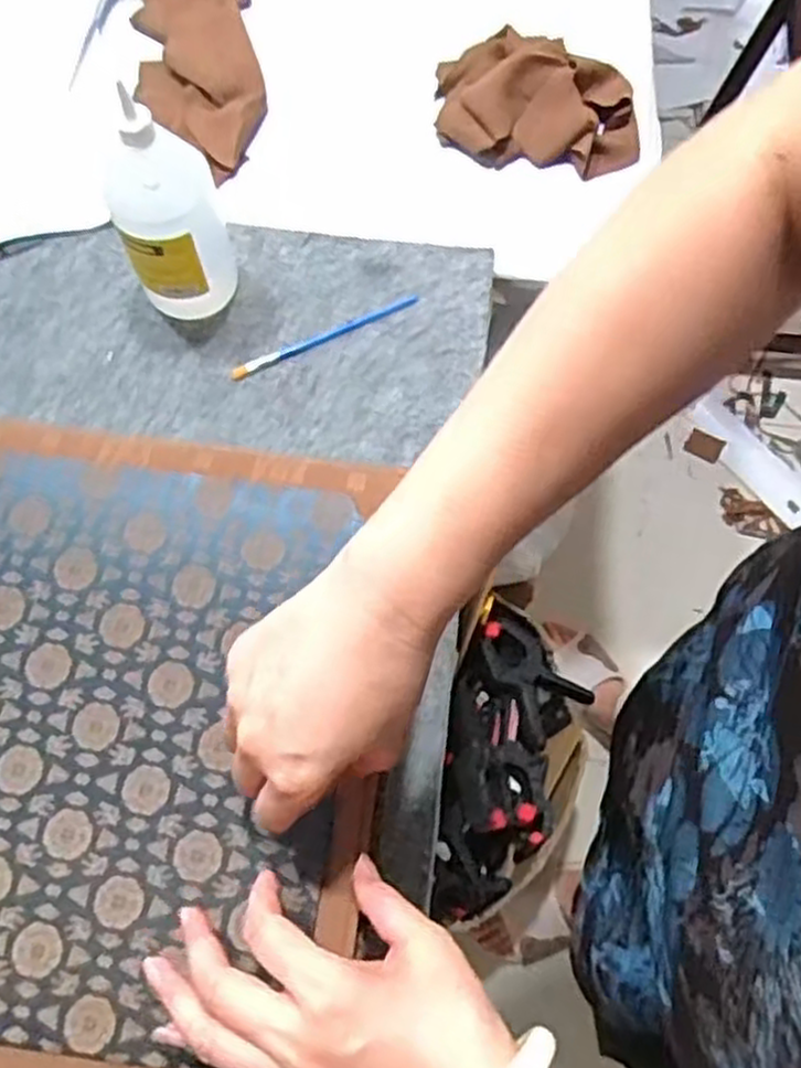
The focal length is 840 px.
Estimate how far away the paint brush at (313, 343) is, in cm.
71.1
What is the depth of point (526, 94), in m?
0.78
